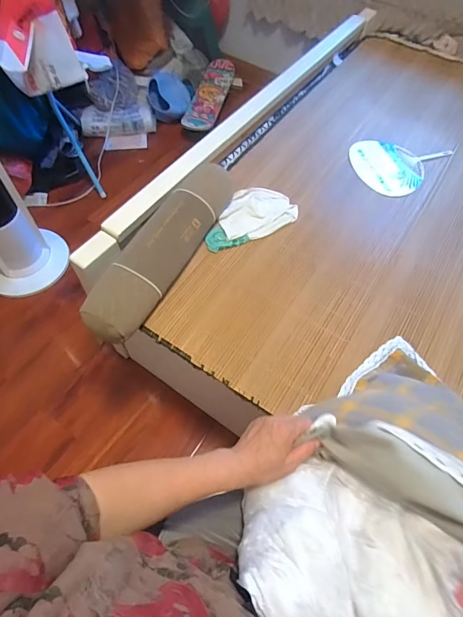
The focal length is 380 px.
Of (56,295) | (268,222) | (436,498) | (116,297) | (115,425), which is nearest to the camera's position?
(436,498)

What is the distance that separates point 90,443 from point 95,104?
1.373m

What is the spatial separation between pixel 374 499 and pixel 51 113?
5.159 feet

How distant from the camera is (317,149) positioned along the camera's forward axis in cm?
111.2

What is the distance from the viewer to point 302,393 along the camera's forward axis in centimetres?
73.8

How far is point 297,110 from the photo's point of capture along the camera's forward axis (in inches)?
47.01

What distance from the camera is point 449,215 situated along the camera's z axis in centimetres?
101.1

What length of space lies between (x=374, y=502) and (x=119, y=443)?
0.815 m

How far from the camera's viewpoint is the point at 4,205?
44.26 inches

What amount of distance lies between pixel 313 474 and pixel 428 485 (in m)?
0.132

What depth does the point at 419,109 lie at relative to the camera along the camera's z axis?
4.059ft

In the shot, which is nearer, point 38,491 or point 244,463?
point 38,491

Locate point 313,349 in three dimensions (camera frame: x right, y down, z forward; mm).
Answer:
(169, 83, 789)

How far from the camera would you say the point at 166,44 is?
179.7 centimetres

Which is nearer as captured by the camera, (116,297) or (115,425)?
(116,297)

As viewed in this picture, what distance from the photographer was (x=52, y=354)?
1.188 m

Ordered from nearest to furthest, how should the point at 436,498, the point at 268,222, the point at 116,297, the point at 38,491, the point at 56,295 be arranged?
the point at 38,491, the point at 436,498, the point at 116,297, the point at 268,222, the point at 56,295

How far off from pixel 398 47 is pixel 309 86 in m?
0.445

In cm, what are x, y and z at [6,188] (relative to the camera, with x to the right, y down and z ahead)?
(-64.3, -34.3, 110.0)

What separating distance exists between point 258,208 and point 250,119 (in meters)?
0.285

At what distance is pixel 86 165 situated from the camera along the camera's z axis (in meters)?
1.473

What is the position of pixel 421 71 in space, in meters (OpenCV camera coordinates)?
(0.663, -0.829, 1.341)

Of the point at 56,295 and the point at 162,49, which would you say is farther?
the point at 162,49
